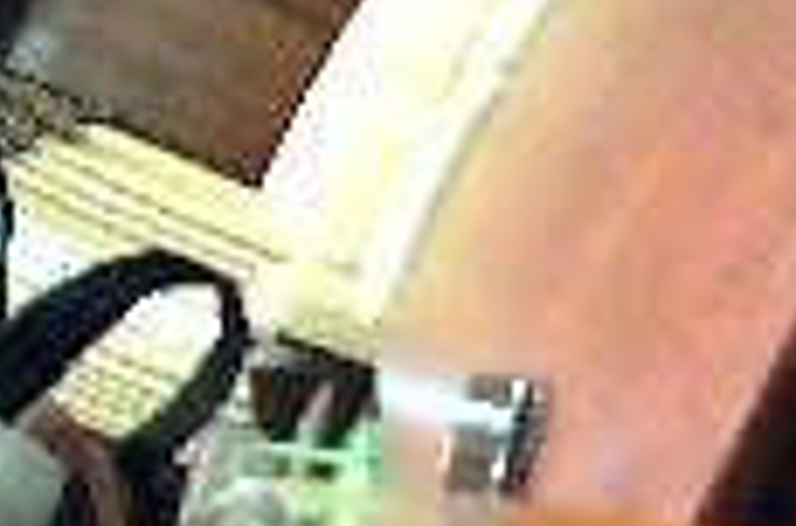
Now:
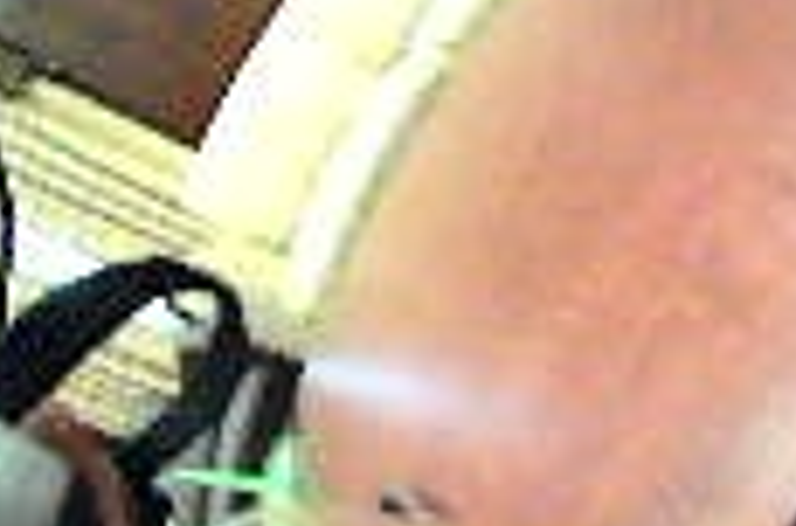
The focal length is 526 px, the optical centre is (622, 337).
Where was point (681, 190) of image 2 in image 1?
[724, 113]
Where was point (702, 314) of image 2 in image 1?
[747, 185]
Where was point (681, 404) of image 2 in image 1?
[736, 247]
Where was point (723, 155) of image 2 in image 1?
[754, 81]
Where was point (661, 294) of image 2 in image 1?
[713, 183]
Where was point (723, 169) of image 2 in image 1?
[754, 90]
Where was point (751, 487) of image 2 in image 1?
[794, 280]
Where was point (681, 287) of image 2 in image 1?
[729, 173]
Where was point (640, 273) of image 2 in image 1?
[695, 175]
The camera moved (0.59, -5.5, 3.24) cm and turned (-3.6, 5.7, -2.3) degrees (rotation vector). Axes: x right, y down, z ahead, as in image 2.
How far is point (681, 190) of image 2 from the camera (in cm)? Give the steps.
Same point in image 1: (724, 113)
Lens distortion: too large to triangulate
Depth ~ 16.7 cm
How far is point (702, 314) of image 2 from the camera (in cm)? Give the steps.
Same point in image 1: (747, 185)
Lens distortion: small
Corrected for the turn = (747, 185) rotated by (3.6, -5.7, 2.3) degrees = (701, 156)
Disparity in y = 156 - 314 = -158 px
Pixels from centre = 156 - 337 = -181 px
Depth = (focal length * move down - pixels from centre * move ahead) / disparity = (526 * (-5.5) - (-181) * 3.24) / (-158) = (-2893 - (-586.44)) / (-158) = -2306.56 / (-158) = 14.6 cm
